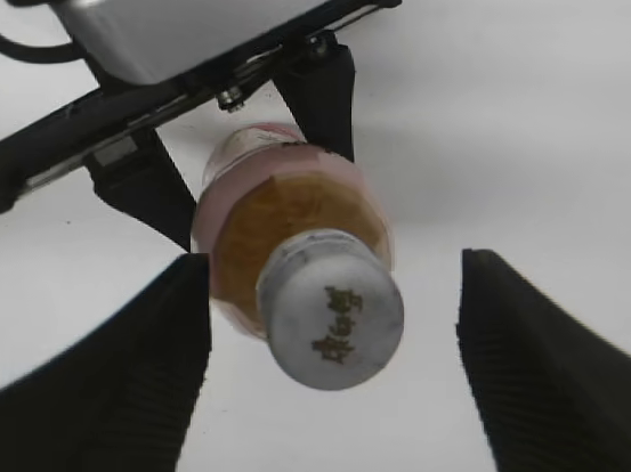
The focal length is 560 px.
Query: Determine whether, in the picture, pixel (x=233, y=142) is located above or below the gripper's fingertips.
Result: Pixel (x=233, y=142) appears above the gripper's fingertips in the picture.
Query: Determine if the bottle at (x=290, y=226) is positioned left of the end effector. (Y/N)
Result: Y
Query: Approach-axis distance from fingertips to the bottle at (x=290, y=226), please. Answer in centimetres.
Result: The bottle at (x=290, y=226): 2.9 centimetres.
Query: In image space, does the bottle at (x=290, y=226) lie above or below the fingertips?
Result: The bottle at (x=290, y=226) appears above the fingertips in the photo.
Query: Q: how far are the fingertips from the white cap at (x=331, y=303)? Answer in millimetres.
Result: Something like 9 millimetres.
